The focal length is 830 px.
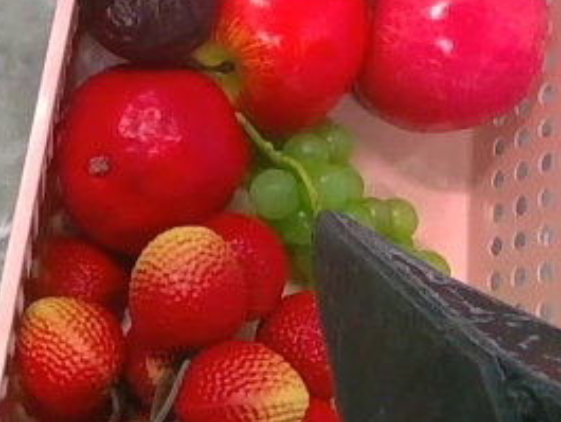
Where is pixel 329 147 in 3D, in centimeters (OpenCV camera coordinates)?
(1.8, -2.5, 33.3)

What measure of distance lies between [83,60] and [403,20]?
12.6 cm

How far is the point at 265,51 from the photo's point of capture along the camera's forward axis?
12.11 inches

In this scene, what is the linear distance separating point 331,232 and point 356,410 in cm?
2.9

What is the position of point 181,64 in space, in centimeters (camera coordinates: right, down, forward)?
(-3.7, -5.4, 30.2)

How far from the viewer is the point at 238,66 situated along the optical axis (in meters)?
0.32

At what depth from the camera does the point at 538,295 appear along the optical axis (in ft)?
1.14

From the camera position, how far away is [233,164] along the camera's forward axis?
303 millimetres

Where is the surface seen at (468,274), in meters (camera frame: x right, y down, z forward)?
(0.081, 0.027, 0.392)

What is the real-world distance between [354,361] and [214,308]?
0.13 m

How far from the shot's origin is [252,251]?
11.44 inches

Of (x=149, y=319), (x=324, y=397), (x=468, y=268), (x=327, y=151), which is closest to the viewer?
(x=149, y=319)

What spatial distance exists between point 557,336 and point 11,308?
186mm

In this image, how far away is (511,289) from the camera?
1.192ft

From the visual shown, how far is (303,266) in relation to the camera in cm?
33.3

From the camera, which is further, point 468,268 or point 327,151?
point 468,268

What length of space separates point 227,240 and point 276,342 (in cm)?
3.9

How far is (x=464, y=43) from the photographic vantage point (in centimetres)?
33.1

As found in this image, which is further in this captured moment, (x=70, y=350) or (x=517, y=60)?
(x=517, y=60)

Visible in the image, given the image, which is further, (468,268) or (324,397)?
(468,268)

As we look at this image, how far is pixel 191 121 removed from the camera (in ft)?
0.94

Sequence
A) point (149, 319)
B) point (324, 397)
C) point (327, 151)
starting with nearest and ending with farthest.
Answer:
point (149, 319), point (324, 397), point (327, 151)
